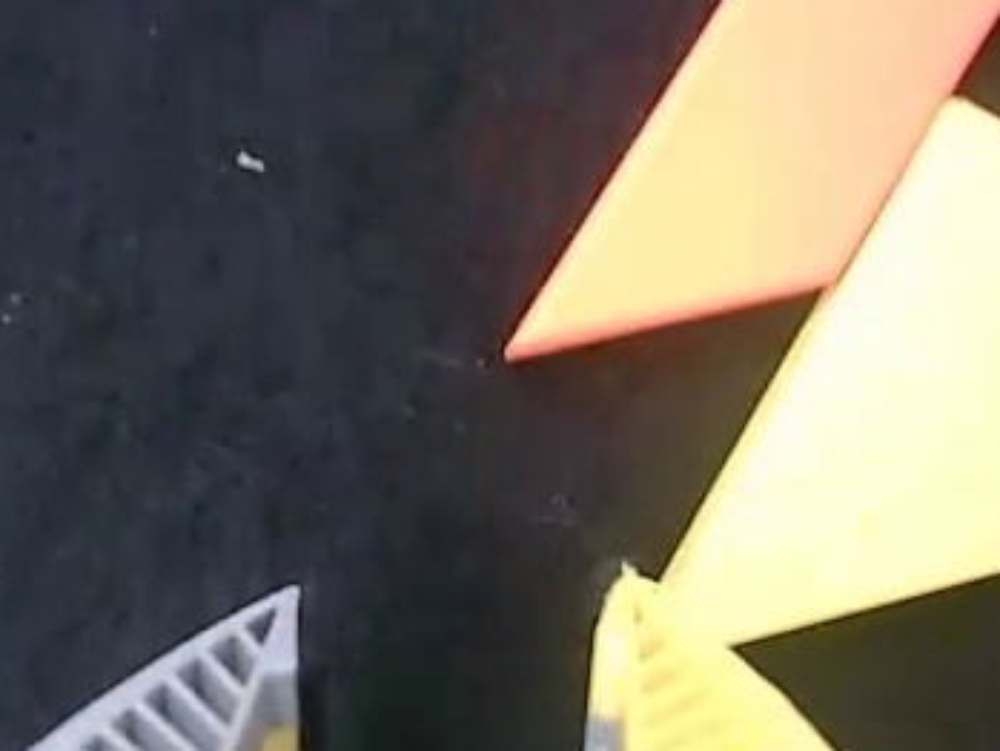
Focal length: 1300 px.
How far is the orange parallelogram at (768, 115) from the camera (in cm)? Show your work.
Real size ≈ 2.6 cm
Edge pixels: (683, 63), (890, 191)
Size in pixels = √((890 − 683)² + (191 − 63)²) = 243 px
Depth = focal length × real size ÷ size in pixels = 1300 × 2.6 ÷ 243 = 13.9 cm
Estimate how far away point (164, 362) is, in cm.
14.2
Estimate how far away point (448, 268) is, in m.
0.143
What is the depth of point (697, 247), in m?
0.138
